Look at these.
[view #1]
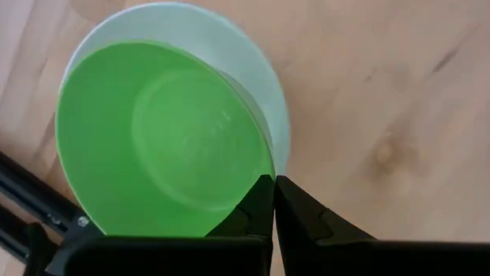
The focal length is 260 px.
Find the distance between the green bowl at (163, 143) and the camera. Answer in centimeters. 17.5 centimetres
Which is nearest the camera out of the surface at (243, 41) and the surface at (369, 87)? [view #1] The surface at (243, 41)
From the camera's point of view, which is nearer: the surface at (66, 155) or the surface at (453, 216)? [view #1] The surface at (66, 155)
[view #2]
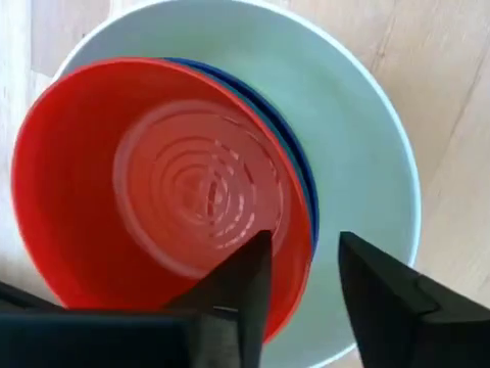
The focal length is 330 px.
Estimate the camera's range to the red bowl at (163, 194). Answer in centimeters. 14.8 centimetres
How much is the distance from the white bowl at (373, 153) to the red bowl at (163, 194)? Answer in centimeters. 9.8 centimetres
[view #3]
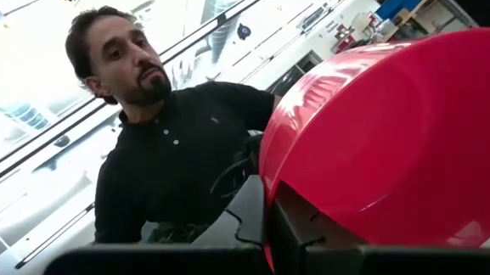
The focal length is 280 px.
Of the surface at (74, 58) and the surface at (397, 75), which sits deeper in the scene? The surface at (74, 58)
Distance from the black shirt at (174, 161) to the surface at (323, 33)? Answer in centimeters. 562.7 centimetres
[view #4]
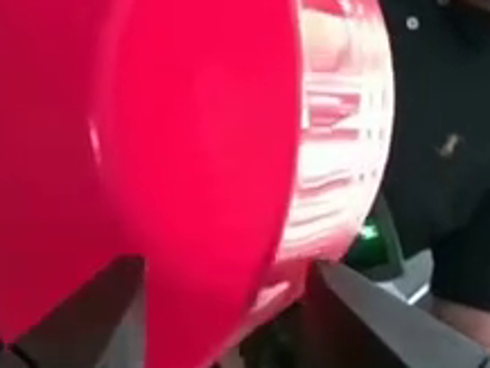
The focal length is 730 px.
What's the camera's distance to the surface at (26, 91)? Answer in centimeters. 19.9 centimetres
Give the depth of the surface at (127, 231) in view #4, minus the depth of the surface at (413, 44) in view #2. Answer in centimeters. 4.9 centimetres
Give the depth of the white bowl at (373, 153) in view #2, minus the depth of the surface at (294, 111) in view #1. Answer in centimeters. -5.6 centimetres
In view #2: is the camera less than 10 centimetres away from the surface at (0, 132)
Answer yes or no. No
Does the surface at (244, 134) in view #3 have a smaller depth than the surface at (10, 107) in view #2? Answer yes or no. No
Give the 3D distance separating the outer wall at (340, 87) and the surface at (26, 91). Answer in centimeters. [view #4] 10.5 centimetres
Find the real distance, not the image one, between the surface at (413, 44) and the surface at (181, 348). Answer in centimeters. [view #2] 16.2 centimetres
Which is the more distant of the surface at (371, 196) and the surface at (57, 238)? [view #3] The surface at (57, 238)
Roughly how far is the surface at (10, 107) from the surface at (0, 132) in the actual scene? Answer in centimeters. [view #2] 2.0 centimetres
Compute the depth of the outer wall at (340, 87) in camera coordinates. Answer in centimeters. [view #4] 13.0 centimetres
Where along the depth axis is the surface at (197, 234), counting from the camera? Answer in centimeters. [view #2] 15.0 centimetres
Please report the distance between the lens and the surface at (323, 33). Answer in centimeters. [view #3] 557.1 centimetres
